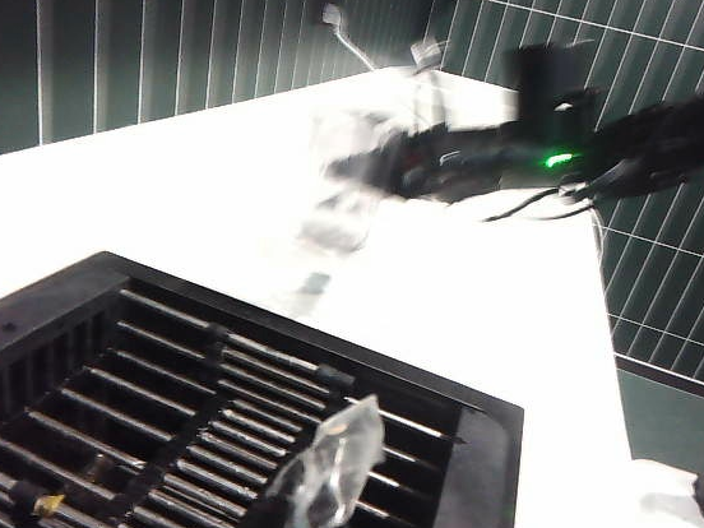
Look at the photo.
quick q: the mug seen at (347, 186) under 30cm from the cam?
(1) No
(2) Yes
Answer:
1
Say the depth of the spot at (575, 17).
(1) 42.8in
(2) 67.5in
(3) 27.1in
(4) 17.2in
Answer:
2
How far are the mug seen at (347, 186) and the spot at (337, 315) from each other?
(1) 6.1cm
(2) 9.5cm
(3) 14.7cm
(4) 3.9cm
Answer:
3
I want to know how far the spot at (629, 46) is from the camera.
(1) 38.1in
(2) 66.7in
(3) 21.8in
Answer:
2
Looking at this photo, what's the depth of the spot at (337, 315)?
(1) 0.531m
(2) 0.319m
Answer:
1
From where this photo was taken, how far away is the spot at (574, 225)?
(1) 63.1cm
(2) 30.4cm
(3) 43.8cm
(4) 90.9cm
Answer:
4
